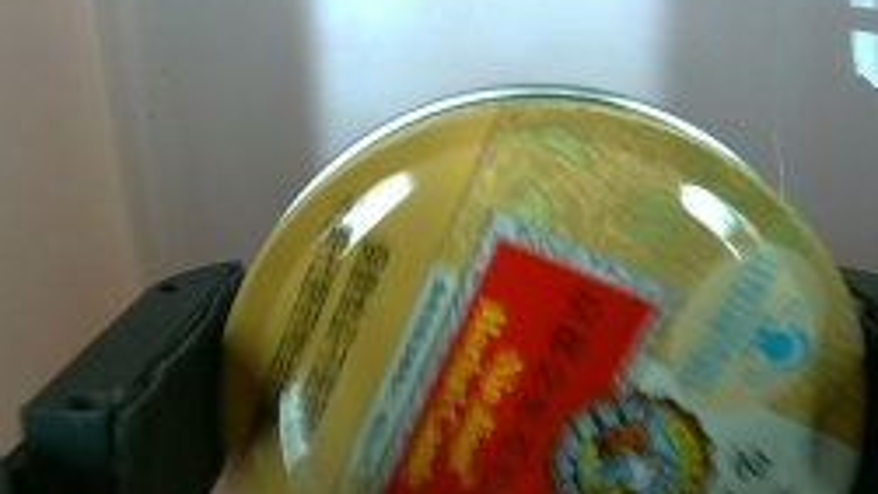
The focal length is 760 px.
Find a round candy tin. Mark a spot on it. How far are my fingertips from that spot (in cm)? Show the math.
Where the fingertips would meet: at (513, 302), depth ~ 11.2 cm
Round candy tin: at (543, 390), depth ~ 7.0 cm
Forward = object depth - fingertip depth = 7.0 - 11.2 = -4.2 cm
Right of the fingertips ~ 0.0 cm
Down from the fingertips ~ 0.6 cm
Distance = sqrt(forward**2 + right**2 + down**2) = sqrt((-4.2)**2 + 0.0**2 + 0.6**2) = 4.2 cm
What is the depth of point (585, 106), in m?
0.067
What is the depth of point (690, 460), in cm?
7.2
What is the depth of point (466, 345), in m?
0.070
